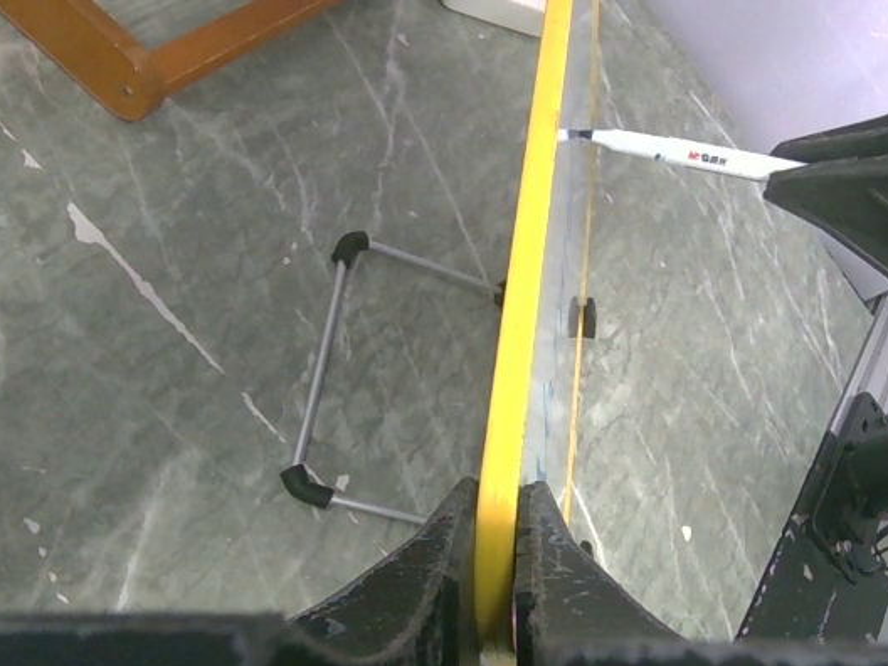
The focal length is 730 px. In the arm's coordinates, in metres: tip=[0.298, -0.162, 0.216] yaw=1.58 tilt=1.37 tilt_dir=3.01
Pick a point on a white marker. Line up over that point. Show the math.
White marker: at (680, 152)
Where the gripper would land: (235, 621)
Gap right in the image ≈ 0.087 m
Gap up in the image ≈ 0.160 m
Image right, in the arm's axes = (cos(yaw), sin(yaw)) = (cos(1.58), sin(1.58)) = (-0.009, 1.000)
Image up, in the arm's axes = (-sin(yaw), cos(yaw)) = (-1.000, -0.009)
Move = gap right × image right + gap up × image up = 0.087 × (-0.009, 1.000) + 0.160 × (-1.000, -0.009) = (-0.161, 0.086) m
Goal = tip + move = (0.298, -0.162) + (-0.161, 0.086) = (0.137, -0.076) m
Distance to move = √((-0.161)² + 0.086²) = 0.183 m
Lined up already (within 0.02 m)? 0.183 ≥ 0.02, so no
